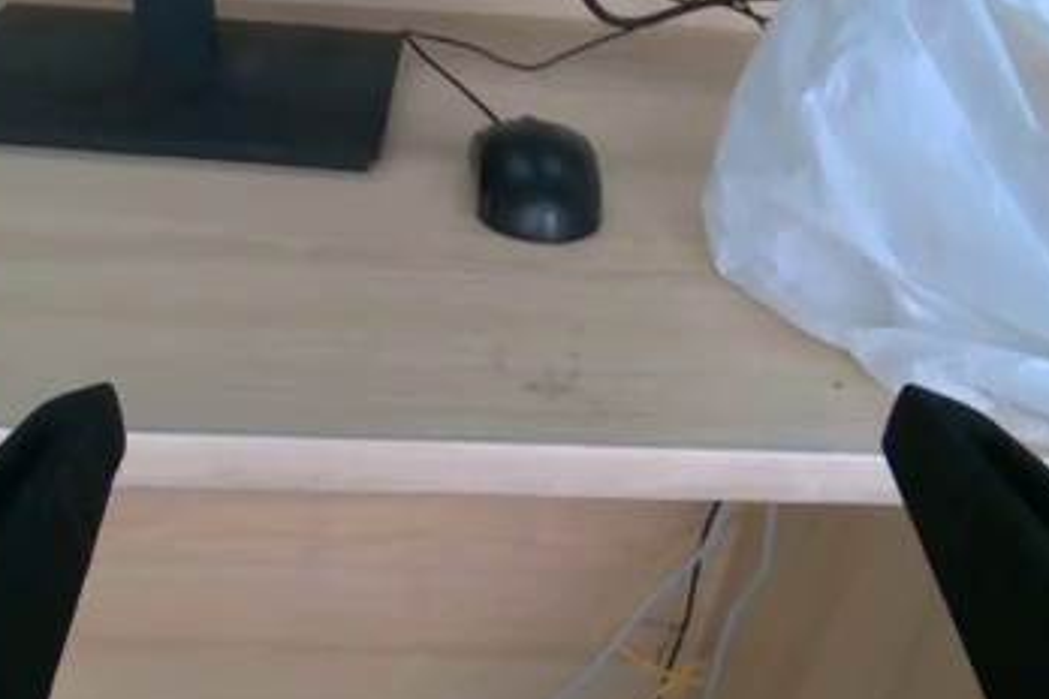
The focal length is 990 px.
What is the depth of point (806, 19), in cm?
39.3
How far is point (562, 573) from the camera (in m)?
0.999
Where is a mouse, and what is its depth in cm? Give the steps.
Pixel: (538, 167)
Edge pixels: (477, 180), (598, 180)
Size in pixels = 598 - 477 = 121 px
Real size ≈ 5.0 cm
Depth = focal length * real size / size in pixels = 990 * 5.0 / 121 = 40.9 cm
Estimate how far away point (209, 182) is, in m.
0.424
